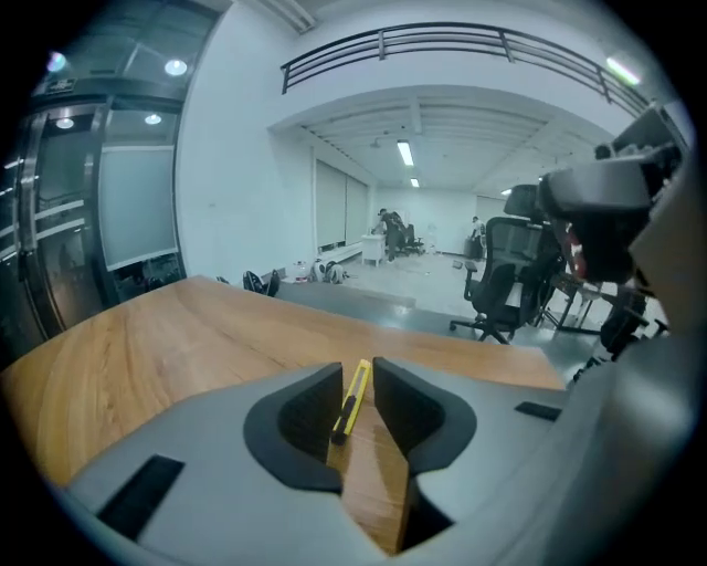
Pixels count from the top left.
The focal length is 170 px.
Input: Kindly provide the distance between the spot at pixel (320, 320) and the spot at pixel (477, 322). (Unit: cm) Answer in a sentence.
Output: The spot at pixel (477, 322) lies at a distance from the spot at pixel (320, 320) of about 157.7cm.
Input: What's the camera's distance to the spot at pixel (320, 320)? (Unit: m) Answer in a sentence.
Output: The spot at pixel (320, 320) lies at roughly 0.280m from the camera.
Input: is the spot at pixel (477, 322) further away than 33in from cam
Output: Yep.
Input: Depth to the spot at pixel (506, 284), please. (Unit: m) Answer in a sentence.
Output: From where the picture was taken, the spot at pixel (506, 284) is about 0.795m away.
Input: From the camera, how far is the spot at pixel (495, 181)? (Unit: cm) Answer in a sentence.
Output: The distance between the lens and the spot at pixel (495, 181) is 349.4cm.
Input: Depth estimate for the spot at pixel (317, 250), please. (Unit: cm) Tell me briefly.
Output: The depth of the spot at pixel (317, 250) is 336.2cm.
